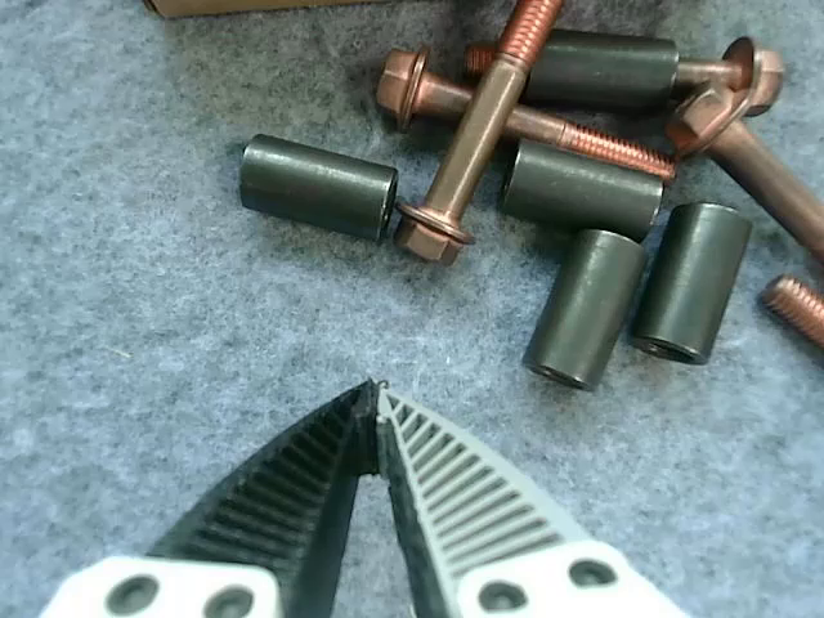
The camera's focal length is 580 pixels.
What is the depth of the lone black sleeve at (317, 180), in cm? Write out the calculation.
Actual size: about 1.7 cm
Edge pixels: (307, 223), (325, 151)
Size in the image = sqrt((325 - 307)^2 + (223 - 151)^2) = 74 px
Depth = focal length * actual size / size in the image = 580 * 1.7 / 74 = 13.3 cm
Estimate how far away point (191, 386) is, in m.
0.137
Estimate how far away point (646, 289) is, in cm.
13.4
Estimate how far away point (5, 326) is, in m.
0.139
